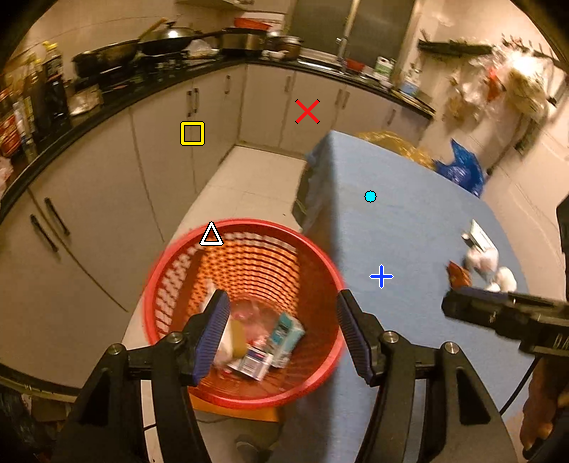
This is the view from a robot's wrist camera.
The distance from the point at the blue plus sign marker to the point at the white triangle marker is 0.22 m.
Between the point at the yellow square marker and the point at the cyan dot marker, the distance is 0.93 m.
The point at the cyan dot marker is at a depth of 0.36 m.
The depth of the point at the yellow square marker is 0.92 m.
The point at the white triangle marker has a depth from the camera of 0.25 m.
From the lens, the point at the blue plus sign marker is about 0.26 m away.
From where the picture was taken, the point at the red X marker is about 1.43 m away.
